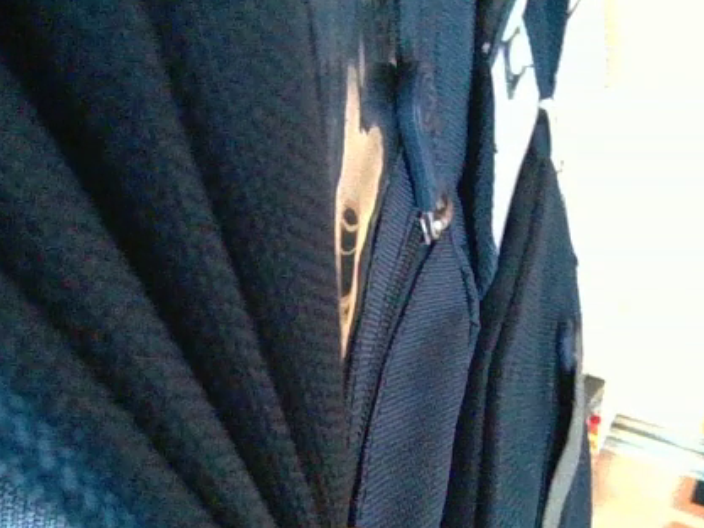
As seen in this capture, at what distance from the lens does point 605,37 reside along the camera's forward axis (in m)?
0.55

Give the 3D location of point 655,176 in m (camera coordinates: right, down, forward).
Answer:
(0.269, -0.077, 0.635)

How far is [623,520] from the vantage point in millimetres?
879

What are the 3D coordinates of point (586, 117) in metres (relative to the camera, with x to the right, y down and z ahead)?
(0.181, -0.113, 0.554)

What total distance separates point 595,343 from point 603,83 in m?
0.28

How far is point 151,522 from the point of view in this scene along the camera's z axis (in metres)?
0.05

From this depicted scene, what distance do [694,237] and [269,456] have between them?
68.7cm

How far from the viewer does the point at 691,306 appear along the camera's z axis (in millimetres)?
734

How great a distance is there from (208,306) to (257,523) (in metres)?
0.02

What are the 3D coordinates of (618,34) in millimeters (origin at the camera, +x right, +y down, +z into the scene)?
(203, -175, 552)

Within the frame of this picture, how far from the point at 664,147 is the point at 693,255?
133mm

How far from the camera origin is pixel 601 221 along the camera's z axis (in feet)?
2.13

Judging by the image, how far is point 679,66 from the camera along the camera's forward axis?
55.0 centimetres

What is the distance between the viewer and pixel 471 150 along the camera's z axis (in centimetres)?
22.8

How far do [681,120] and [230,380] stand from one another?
1.985 feet

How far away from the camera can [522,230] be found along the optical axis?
26.5cm

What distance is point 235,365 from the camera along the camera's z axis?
59mm
